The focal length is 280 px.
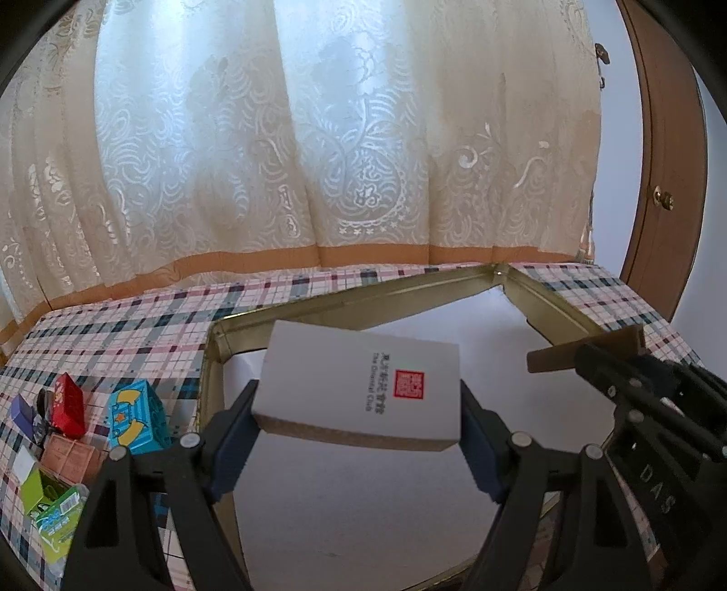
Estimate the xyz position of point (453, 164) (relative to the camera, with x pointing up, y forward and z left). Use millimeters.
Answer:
(183, 298, -123)

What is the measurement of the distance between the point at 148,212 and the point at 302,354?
351mm

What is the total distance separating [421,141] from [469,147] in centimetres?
6.6

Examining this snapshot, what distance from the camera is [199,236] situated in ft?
1.10

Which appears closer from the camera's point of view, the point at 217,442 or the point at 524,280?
the point at 217,442

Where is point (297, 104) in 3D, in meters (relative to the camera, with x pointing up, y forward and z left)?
(0.230, 0.242, 0.064)

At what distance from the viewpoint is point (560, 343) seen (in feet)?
0.69

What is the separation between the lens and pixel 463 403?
0.09m

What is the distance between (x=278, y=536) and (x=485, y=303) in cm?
26.9

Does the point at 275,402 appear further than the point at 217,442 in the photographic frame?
Yes

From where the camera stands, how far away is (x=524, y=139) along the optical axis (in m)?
0.26

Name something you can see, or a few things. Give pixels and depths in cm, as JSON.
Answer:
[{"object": "loose small boxes", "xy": [132, 418], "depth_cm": 13.3}, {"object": "tabletop", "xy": [136, 328], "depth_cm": 26.9}, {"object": "white box", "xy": [358, 387], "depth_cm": 9.6}]

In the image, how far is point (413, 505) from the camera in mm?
121

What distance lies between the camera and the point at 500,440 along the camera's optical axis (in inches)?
2.83

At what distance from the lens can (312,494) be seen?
128 mm

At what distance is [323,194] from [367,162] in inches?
2.60

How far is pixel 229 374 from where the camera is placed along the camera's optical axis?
19.4cm
